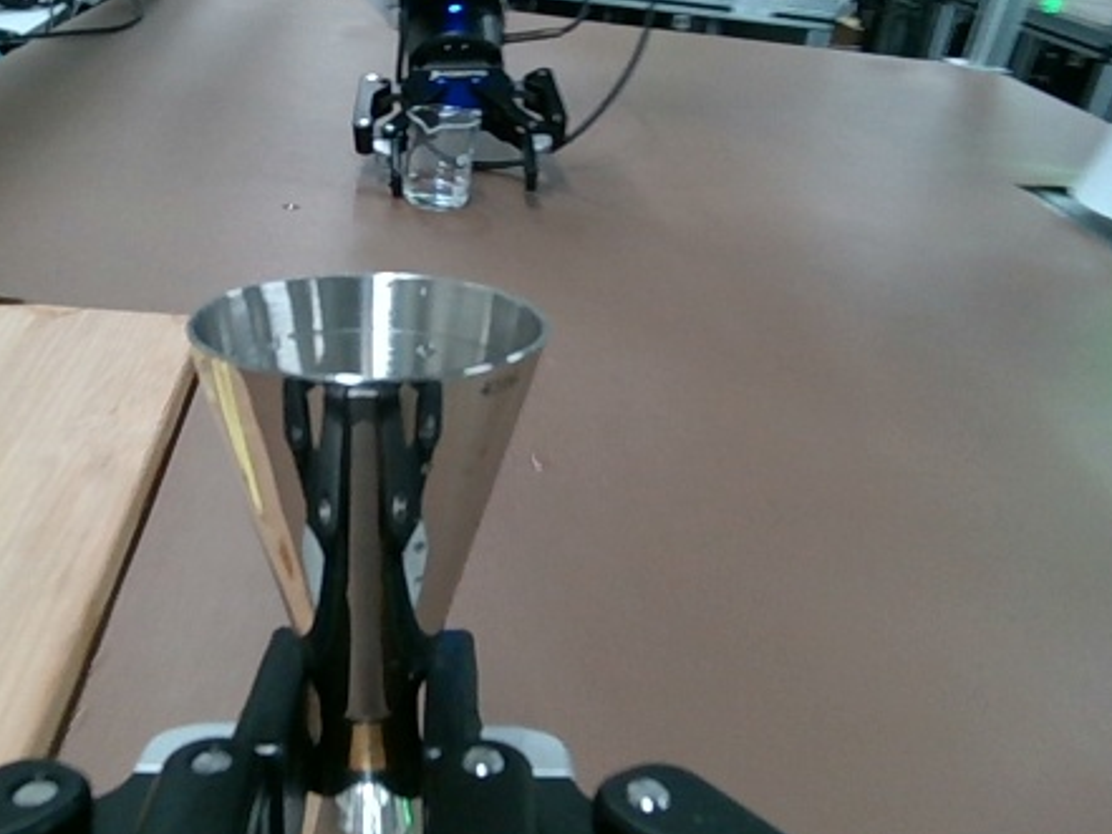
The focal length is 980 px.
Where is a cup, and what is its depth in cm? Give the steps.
Location: (442, 132)
Edge pixels: (434, 210), (446, 107)
Size in pixels = sqrt((446 - 434)^2 + (210 - 107)^2) = 104 px
Real size: about 7.2 cm
Distance = focal length * real size / size in pixels = 980 * 7.2 / 104 = 67.8 cm
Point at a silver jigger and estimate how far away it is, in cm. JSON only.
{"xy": [364, 394], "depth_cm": 10.7}
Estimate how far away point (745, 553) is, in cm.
37.5
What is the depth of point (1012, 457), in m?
0.46
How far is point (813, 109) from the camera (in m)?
1.06
